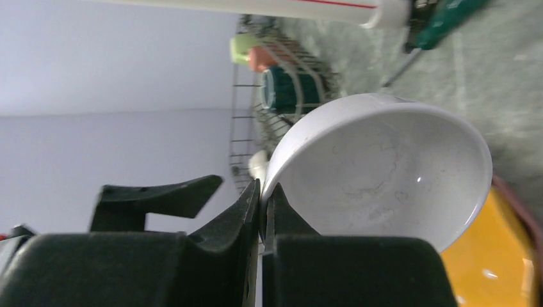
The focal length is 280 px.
nearer to lens (the surface at (224, 49) / the surface at (502, 149)):
the surface at (502, 149)
distance from camera to the surface at (17, 228):
21.7 centimetres
farther target (the surface at (353, 194), the surface at (256, 125)):
the surface at (256, 125)
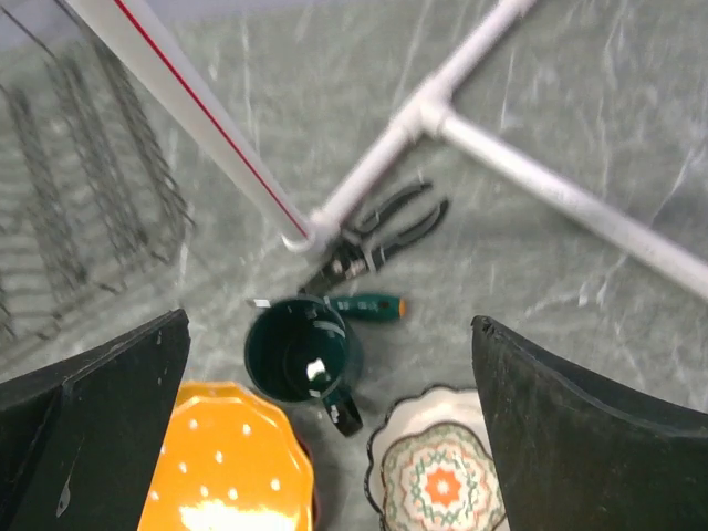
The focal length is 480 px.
nearer to lens (the surface at (476, 91) / the surface at (648, 279)):
the surface at (648, 279)
distance from camera to the surface at (8, 486):
7.1 centimetres
farther target (the surface at (467, 483), the surface at (211, 69)):
the surface at (211, 69)
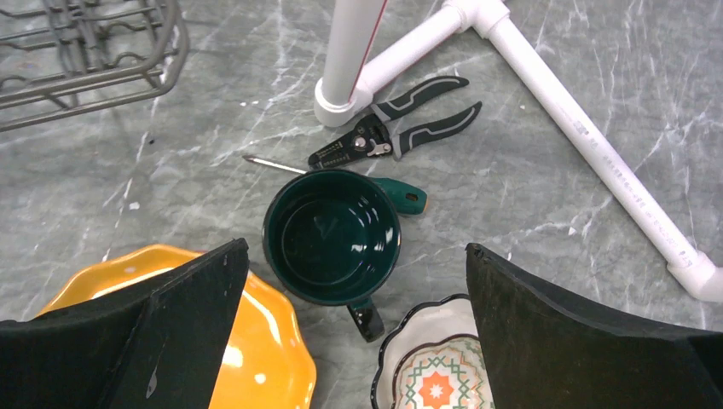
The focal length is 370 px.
nearer to lens (the surface at (559, 307) / the surface at (646, 254)):
the surface at (559, 307)
distance from camera to the surface at (403, 29):
36.5 centimetres
farther target (the surface at (232, 317), the surface at (197, 237)):
the surface at (197, 237)
